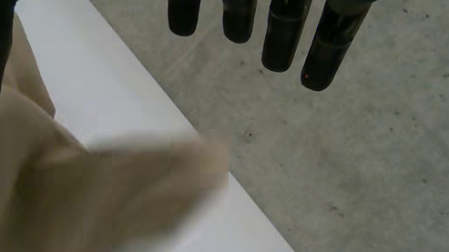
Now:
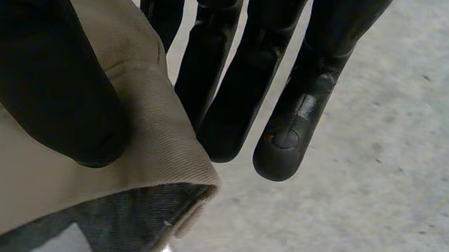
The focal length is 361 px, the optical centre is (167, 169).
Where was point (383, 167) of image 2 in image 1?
[410, 16]
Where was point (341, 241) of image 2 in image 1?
[366, 96]
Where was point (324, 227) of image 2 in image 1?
[350, 85]
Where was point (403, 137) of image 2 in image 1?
out of view
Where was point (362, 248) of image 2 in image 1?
[387, 100]
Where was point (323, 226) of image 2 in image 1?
[349, 83]
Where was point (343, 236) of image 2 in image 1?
[369, 90]
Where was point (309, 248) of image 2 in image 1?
[335, 108]
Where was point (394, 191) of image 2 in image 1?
[421, 38]
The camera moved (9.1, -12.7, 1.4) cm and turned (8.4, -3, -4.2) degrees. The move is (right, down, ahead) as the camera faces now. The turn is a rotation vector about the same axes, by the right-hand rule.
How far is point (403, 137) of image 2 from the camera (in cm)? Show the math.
Match in image 1: out of view, so can't triangulate
Depth: about 54.2 cm
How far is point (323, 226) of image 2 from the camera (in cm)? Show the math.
Match in image 1: (349, 83)
Lens distortion: small
With the camera's turn undone = (349, 83) rotated by (-8.4, 3, 4.2) degrees = (373, 150)
Shift in y = 150 - 226 = -76 px
Pixels from centre = 150 - 169 = -19 px
Depth = (focal length * move down - pixels from centre * move ahead) / shift = (361 * (-12.7) - (-19) * 1.4) / (-76) = (-4584.7 - (-26.6)) / (-76) = -4558.1 / (-76) = 60.0 cm
